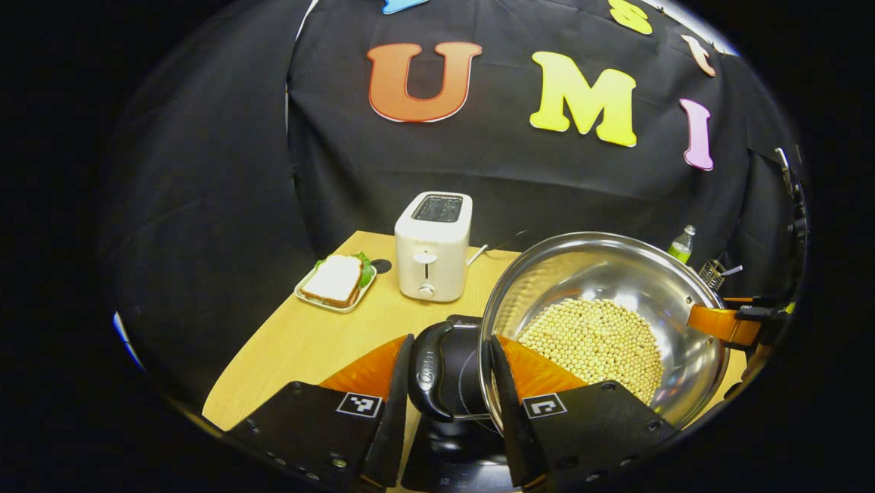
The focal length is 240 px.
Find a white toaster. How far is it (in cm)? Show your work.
Location: (433, 223)
Edge pixels: (395, 242), (467, 249)
Apparent size = sqrt((467 - 395)^2 + (249 - 242)^2) = 72 px
True size: about 11.0 cm
Distance = focal length * true size / apparent size = 240 * 11.0 / 72 = 36.7 cm
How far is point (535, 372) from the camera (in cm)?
9.2
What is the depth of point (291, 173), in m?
0.574
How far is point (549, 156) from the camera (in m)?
0.588
